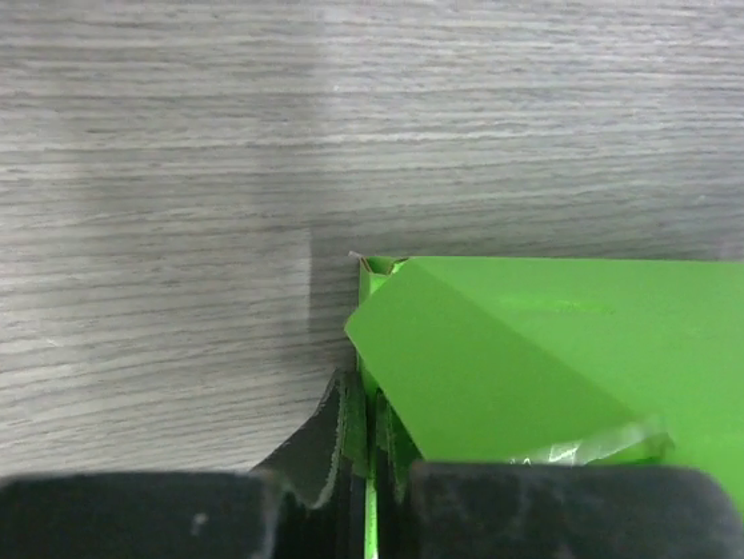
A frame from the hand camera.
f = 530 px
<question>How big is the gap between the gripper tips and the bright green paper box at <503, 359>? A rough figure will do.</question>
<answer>0.06 metres</answer>
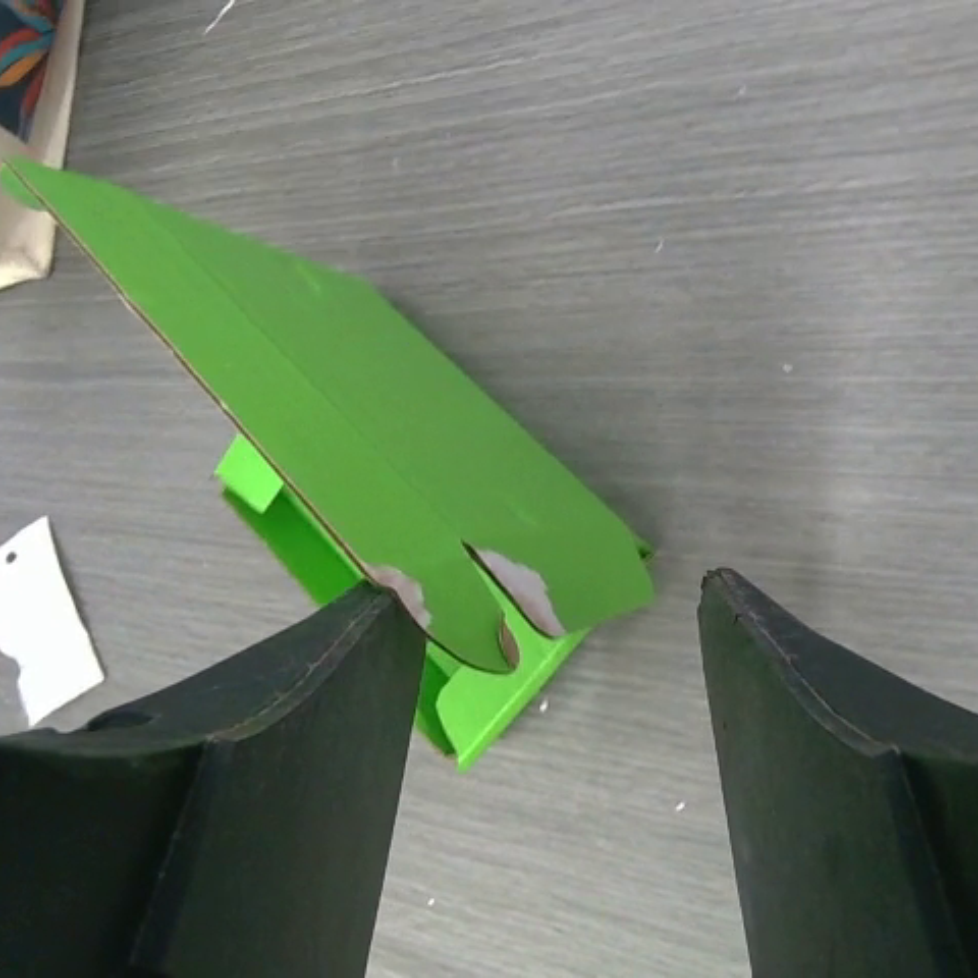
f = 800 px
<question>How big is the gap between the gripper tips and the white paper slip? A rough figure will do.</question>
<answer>0.30 metres</answer>
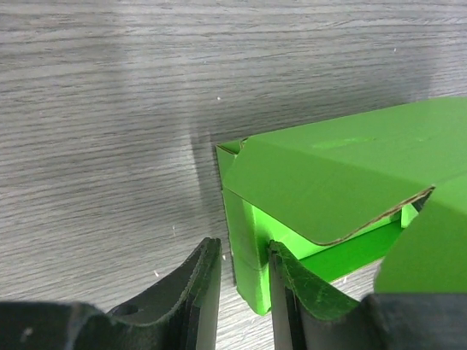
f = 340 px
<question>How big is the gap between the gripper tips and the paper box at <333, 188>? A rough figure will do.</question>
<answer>0.06 metres</answer>
